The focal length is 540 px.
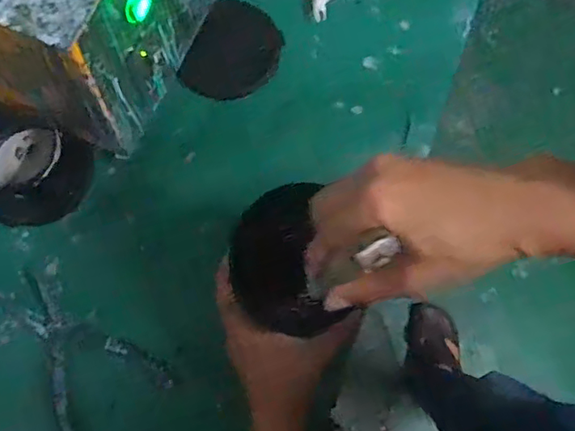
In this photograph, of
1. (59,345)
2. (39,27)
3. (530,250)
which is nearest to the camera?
(530,250)

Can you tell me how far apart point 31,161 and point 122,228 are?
0.127 metres

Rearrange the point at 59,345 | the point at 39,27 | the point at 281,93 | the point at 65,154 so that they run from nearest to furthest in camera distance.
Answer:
the point at 39,27, the point at 59,345, the point at 65,154, the point at 281,93

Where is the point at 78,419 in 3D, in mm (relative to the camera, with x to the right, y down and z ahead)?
(-199, 193, 496)

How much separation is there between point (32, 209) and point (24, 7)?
25.4cm

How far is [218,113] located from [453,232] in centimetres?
39.0

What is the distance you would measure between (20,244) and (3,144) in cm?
12.0

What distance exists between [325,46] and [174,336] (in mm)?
372

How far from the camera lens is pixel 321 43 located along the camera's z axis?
2.073 feet

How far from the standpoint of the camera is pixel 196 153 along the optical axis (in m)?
0.620

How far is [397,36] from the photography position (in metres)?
0.643

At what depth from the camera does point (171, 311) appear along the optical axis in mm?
580

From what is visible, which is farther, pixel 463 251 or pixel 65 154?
pixel 65 154

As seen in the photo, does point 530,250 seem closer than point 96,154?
Yes

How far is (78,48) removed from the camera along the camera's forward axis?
392 millimetres

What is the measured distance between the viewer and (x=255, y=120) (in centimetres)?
63.0

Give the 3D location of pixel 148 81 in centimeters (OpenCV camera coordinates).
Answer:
(-14.1, -13.5, 52.9)

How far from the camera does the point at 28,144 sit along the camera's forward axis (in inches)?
22.86

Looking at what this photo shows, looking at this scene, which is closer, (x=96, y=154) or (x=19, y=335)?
(x=19, y=335)

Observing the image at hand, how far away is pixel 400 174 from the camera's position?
0.300m

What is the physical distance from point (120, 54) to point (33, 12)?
97 millimetres

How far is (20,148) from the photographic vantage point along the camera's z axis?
1.890 ft

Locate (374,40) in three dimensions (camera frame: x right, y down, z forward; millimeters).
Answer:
(100, -206, 641)
